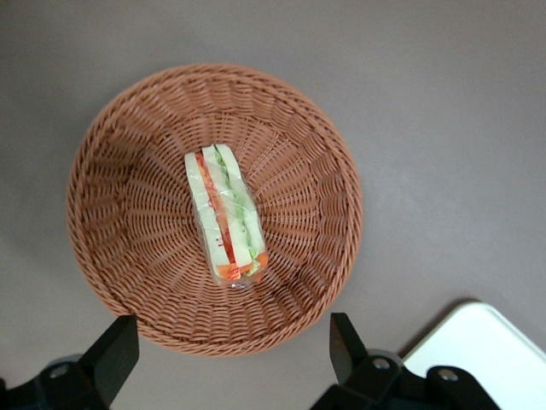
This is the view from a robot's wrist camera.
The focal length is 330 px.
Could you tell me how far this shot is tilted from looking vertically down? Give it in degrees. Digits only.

9

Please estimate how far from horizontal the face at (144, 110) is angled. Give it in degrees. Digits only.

59

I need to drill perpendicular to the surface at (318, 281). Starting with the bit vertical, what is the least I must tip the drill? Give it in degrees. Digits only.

61

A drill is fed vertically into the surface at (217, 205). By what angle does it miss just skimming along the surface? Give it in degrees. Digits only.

37

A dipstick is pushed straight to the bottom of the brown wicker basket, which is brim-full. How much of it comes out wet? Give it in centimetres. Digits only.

4.2

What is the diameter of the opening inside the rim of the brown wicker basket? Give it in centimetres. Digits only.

27.1

